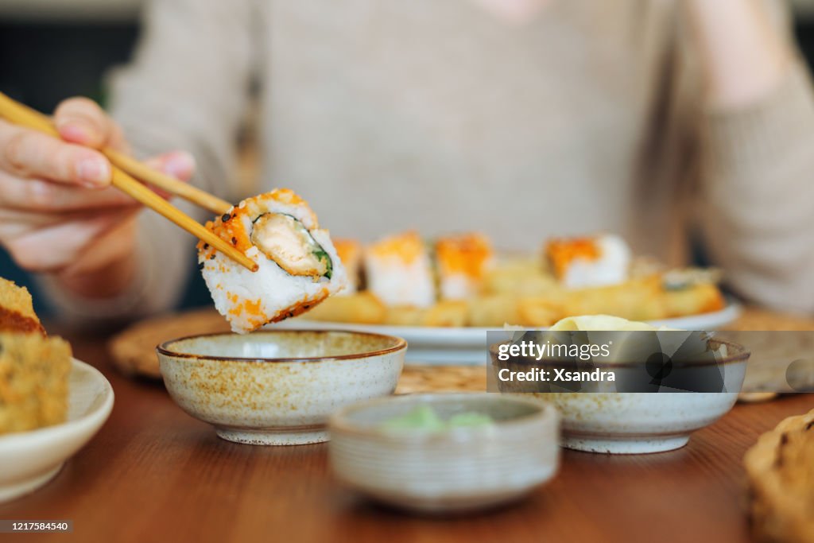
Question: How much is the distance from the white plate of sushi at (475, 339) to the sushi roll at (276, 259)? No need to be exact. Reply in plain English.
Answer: The 3D distance between the white plate of sushi at (475, 339) and the sushi roll at (276, 259) comes to 13 centimetres.

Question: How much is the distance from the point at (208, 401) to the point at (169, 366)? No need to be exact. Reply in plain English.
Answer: The 3D distance between the point at (208, 401) and the point at (169, 366) comes to 2 centimetres.

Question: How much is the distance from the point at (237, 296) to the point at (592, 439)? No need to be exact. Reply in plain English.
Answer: The 3D distance between the point at (237, 296) and the point at (592, 439) comes to 14 centimetres.

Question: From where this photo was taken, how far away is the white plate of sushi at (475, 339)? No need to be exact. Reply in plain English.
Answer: The distance between the lens and the white plate of sushi at (475, 339) is 53 centimetres.

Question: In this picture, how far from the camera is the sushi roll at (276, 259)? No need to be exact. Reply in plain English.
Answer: In this image, the depth of the sushi roll at (276, 259) is roughly 43 centimetres.

